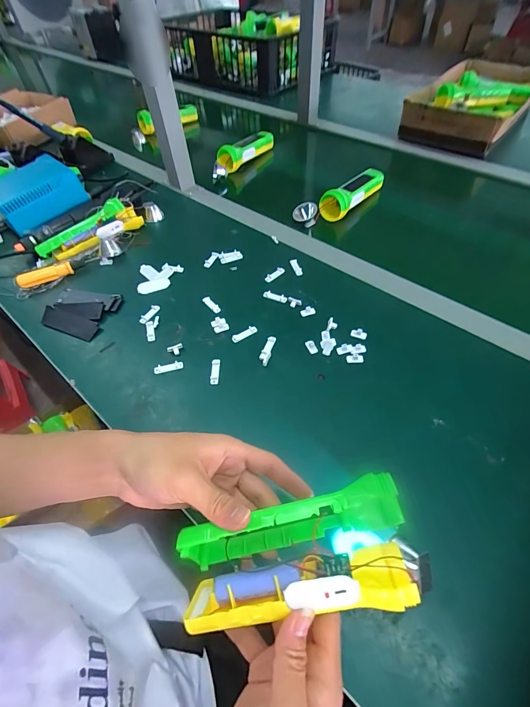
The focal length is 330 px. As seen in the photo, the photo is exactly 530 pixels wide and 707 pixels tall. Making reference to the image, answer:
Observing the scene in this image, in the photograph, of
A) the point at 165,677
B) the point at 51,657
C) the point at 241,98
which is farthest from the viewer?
the point at 241,98

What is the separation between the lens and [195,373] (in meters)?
0.427

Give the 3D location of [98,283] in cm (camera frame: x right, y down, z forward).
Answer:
(-27.1, -11.3, 53.5)

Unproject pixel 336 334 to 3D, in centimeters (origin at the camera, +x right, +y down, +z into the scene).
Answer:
(9.9, -2.7, 45.5)

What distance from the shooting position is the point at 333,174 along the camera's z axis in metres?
1.056

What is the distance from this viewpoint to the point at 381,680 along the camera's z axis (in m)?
0.255

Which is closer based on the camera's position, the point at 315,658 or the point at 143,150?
the point at 315,658

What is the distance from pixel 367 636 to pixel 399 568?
0.274 ft

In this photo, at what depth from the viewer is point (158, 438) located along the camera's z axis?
0.261m

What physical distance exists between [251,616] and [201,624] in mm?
37

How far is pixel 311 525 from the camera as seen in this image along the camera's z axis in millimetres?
251

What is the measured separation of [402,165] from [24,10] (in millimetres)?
2271

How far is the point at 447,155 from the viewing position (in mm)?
819

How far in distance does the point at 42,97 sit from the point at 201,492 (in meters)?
1.297

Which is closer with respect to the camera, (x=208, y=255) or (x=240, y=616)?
(x=240, y=616)

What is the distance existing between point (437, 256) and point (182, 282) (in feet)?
1.594

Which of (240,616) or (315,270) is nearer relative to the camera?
(240,616)

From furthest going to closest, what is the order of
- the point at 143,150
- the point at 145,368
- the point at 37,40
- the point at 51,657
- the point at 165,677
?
the point at 37,40 > the point at 143,150 > the point at 145,368 > the point at 165,677 > the point at 51,657

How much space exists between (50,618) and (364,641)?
0.235 meters

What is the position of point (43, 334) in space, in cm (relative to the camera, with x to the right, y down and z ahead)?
(-32.5, -2.8, 48.2)

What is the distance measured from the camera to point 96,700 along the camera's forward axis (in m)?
0.219

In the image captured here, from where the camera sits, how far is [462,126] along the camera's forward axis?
0.769m

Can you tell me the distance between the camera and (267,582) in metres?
0.237
